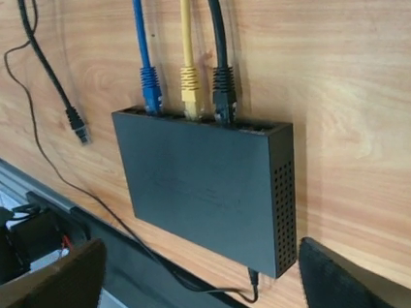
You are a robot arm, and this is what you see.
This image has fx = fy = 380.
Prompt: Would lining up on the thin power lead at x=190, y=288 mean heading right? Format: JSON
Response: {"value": false}

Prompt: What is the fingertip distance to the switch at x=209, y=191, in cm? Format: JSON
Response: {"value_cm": 11.1}

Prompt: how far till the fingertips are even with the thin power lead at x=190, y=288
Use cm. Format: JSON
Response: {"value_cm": 9.2}

